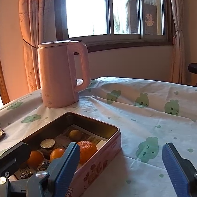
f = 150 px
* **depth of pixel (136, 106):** 41 cm
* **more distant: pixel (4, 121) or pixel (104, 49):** pixel (104, 49)
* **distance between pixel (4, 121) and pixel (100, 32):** 133 cm
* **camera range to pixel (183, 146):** 25 cm
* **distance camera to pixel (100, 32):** 145 cm
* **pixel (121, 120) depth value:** 37 cm
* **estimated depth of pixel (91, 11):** 132 cm
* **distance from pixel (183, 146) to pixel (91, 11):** 148 cm
